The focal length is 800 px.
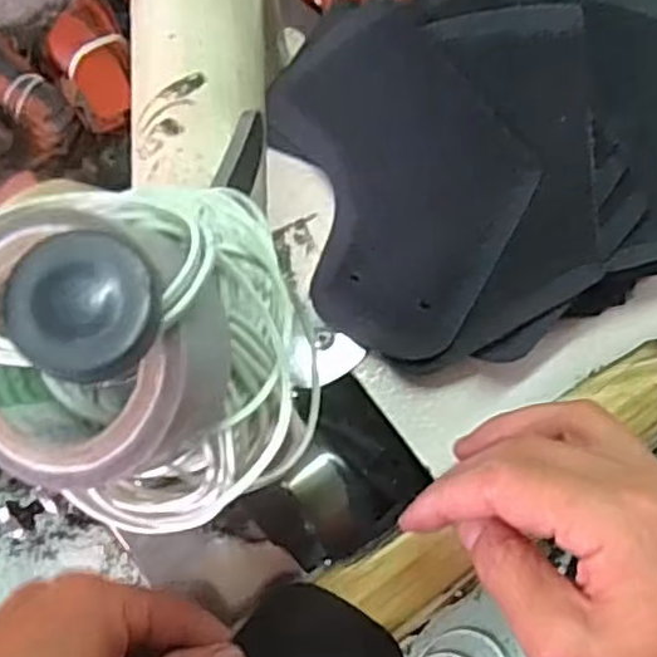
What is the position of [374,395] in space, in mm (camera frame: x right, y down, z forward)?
(20, 29, 336)

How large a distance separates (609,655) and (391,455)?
136 millimetres

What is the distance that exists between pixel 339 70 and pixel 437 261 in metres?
0.10

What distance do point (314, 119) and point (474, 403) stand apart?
14.0 cm

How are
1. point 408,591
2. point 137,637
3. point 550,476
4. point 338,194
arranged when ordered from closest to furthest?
1. point 550,476
2. point 137,637
3. point 408,591
4. point 338,194

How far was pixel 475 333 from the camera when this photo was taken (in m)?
0.32

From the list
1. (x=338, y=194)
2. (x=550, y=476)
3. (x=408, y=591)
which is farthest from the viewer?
(x=338, y=194)

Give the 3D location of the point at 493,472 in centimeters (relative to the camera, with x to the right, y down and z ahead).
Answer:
(5.3, 4.6, 25.1)

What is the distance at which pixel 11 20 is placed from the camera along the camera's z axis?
1.724ft

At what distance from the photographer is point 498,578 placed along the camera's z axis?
25.5cm

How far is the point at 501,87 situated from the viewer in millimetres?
330

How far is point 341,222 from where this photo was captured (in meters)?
0.35

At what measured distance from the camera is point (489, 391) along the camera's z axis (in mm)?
335

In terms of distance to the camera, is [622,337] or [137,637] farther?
[622,337]

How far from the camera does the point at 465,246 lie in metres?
0.33

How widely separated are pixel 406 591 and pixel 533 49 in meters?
0.22

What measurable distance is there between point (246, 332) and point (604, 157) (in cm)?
20.9

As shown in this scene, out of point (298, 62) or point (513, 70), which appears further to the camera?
point (298, 62)

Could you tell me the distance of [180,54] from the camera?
0.25m

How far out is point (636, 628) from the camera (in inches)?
8.65

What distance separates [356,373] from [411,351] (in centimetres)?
2.7

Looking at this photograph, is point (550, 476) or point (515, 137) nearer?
point (550, 476)

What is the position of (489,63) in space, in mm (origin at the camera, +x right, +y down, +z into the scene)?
(64, -102, 333)
